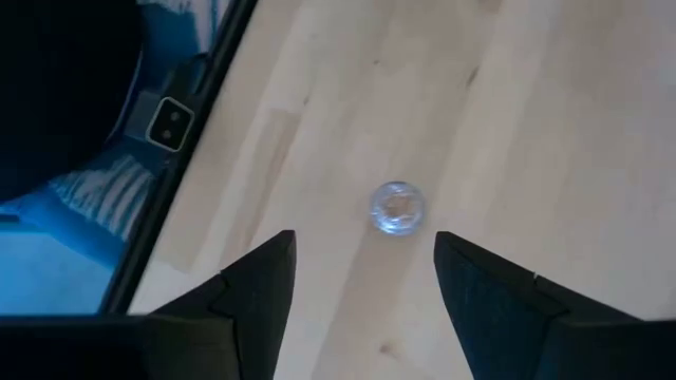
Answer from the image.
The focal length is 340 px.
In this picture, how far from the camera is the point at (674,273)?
26.0 centimeters.
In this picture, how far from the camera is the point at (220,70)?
35.4 centimeters.
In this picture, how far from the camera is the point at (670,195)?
26.8 centimeters.
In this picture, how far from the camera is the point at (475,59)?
31.1 centimeters.
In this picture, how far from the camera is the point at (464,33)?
31.7 centimeters.
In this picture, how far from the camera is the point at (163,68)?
60.0 centimeters.
